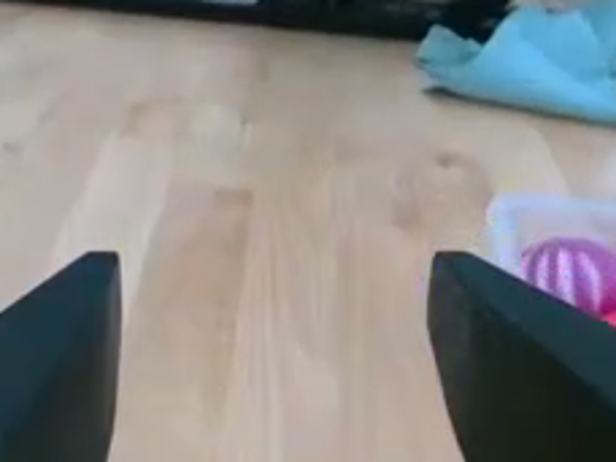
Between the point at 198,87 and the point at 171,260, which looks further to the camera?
the point at 198,87

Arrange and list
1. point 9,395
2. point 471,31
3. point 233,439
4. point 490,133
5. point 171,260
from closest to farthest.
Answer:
1. point 9,395
2. point 233,439
3. point 171,260
4. point 490,133
5. point 471,31

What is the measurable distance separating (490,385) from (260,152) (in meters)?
0.449

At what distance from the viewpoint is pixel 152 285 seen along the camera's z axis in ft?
1.345

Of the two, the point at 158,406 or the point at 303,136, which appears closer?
the point at 158,406

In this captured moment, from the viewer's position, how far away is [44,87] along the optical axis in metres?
0.582

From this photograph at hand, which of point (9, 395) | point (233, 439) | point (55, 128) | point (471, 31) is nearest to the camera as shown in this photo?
point (9, 395)

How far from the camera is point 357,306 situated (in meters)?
0.416

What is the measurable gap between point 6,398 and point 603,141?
1.926 feet

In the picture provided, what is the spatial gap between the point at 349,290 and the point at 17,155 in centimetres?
21.5

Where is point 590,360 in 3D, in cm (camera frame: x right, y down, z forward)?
(2.4, 1.1, 8.0)

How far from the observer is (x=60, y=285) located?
93mm

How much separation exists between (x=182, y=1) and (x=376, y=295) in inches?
15.66

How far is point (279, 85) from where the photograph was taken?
630mm

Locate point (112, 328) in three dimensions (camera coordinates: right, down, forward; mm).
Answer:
(-21, 10, 95)

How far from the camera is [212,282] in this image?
418mm

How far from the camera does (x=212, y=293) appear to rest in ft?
1.352

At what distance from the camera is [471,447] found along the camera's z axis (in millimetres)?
99

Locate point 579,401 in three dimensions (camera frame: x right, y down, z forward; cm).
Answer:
(2.2, 1.4, 7.7)

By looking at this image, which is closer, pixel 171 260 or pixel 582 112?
pixel 171 260

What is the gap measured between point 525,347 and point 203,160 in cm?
44.6

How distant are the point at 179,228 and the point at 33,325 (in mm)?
375

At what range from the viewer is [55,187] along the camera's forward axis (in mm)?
473
